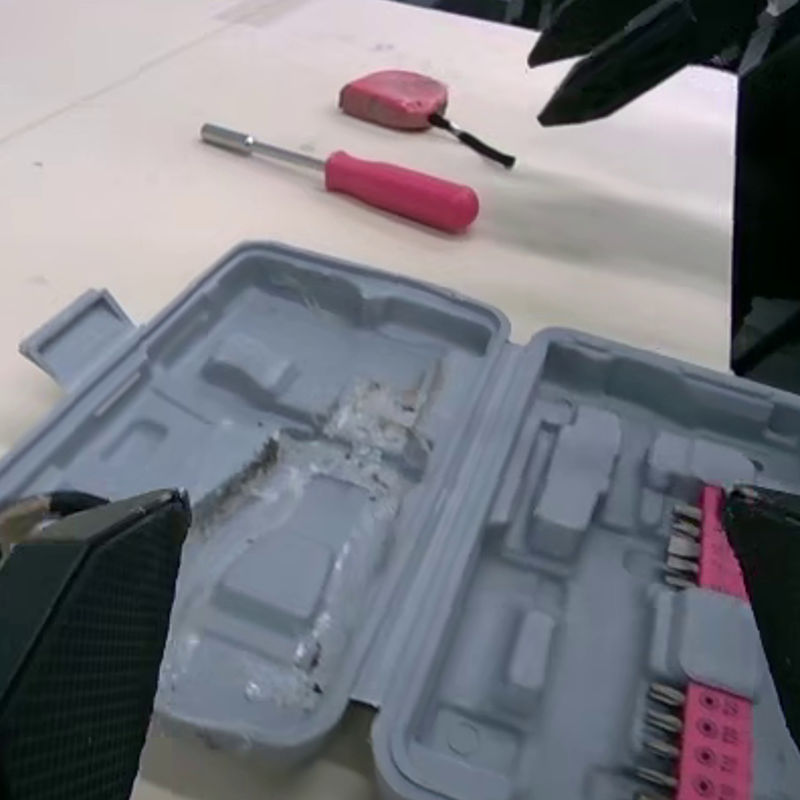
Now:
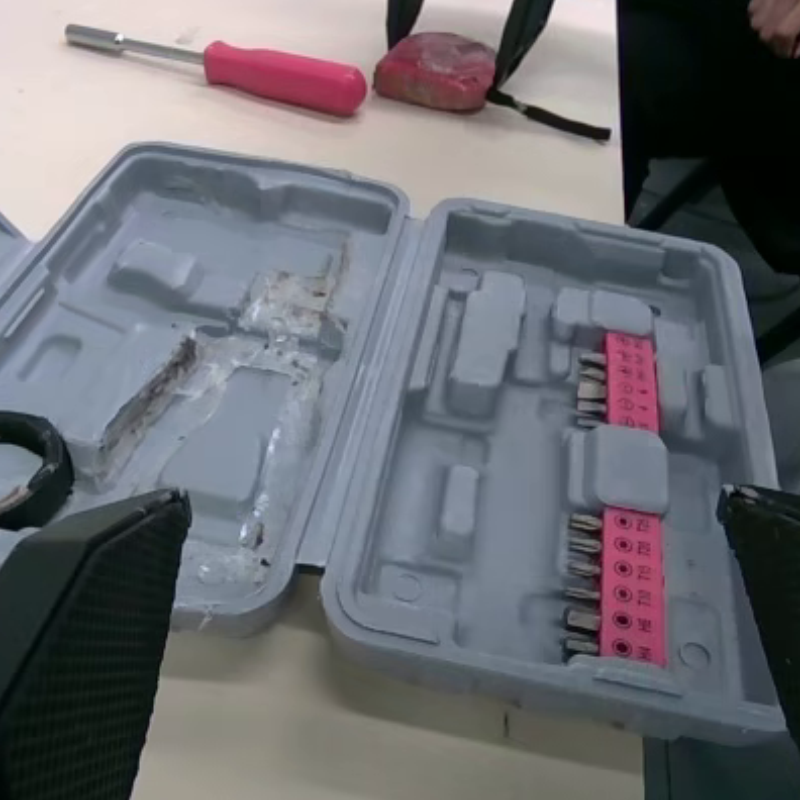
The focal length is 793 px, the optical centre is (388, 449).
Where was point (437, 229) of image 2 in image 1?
[536, 357]
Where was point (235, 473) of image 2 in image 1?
[299, 586]
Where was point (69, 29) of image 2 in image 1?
[205, 128]
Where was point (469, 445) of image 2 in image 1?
[546, 588]
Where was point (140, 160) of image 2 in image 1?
[251, 257]
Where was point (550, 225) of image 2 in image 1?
[653, 365]
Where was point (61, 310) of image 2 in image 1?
[153, 395]
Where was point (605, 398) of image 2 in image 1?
[698, 558]
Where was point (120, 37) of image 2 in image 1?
[250, 139]
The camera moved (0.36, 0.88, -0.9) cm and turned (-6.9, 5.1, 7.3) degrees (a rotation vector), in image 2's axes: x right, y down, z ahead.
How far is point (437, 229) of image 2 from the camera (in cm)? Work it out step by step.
Match in image 1: (536, 357)
Lens distortion: small
Without the rotation = (536, 357) rotated by (6.9, -5.1, -7.3) degrees = (447, 246)
Parallax in y = 246 - 229 = 17 px
Pixels from centre = 246 - 449 = -203 px
Depth = (focal length · move down - pixels from centre · move ahead) / parallax = (793 · 0.88 - (-203) · (-0.9)) / 17 = (697.84 - 182.7) / 17 = 515.14 / 17 = 30.3 cm
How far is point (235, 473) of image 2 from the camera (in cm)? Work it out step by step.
Match in image 1: (299, 586)
Lens distortion: small
Without the rotation = (299, 586) rotated by (6.9, -5.1, -7.3) degrees = (241, 505)
Parallax in y = 505 - 473 = 32 px
Pixels from centre = 505 - 449 = 56 px
Depth = (focal length · move down - pixels from centre · move ahead) / parallax = (793 · 0.88 - 56 · (-0.9)) / 32 = (697.84 - (-50.4)) / 32 = 748.24 / 32 = 23.4 cm
